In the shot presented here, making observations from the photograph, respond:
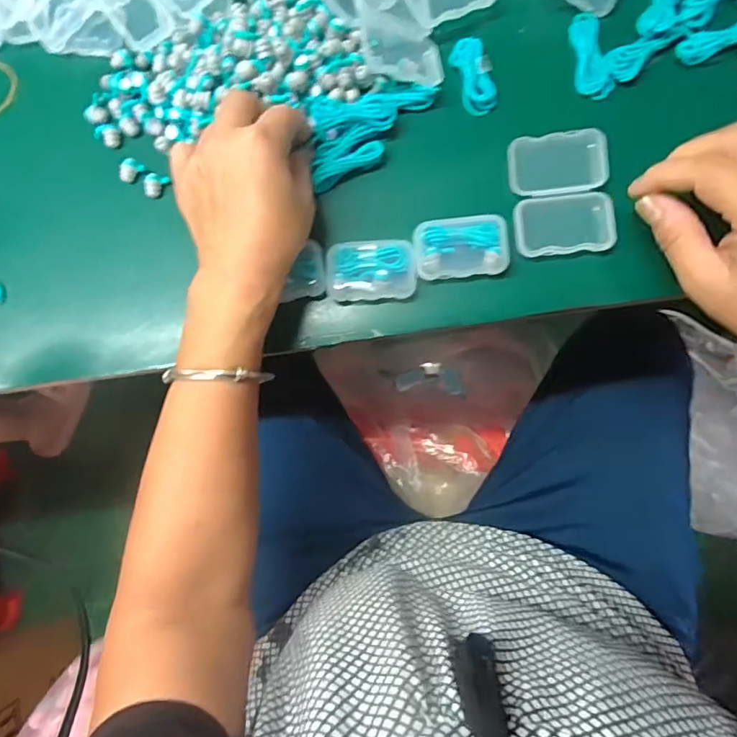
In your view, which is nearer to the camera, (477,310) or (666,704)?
(666,704)

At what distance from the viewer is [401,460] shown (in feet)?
1.73

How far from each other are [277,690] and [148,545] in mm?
106

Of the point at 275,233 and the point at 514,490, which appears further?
the point at 514,490

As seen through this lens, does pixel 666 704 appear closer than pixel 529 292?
Yes

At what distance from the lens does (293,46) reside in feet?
1.02

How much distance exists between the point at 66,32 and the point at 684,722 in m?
0.56

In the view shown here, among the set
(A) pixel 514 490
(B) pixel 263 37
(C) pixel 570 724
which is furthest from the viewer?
(A) pixel 514 490

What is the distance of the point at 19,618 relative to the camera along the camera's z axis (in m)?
1.05

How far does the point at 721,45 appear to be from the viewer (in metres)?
0.33

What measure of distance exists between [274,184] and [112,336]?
0.544 feet

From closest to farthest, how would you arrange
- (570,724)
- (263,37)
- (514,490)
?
(570,724) < (263,37) < (514,490)

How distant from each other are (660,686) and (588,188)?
27.9 cm

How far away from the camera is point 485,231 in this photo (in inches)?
12.45

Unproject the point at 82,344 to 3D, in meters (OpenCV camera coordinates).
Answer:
(-0.199, -0.017, 0.334)

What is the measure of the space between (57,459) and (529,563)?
3.484 feet

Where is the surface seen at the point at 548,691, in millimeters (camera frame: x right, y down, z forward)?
(88, 160, 258)

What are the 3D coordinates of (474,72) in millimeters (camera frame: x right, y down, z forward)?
(67, -193, 336)

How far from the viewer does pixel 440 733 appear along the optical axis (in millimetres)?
229

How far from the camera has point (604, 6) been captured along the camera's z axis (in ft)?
1.11

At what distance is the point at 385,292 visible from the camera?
31.8 centimetres

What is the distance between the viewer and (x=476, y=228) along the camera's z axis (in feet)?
1.04

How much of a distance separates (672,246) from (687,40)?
0.15 meters
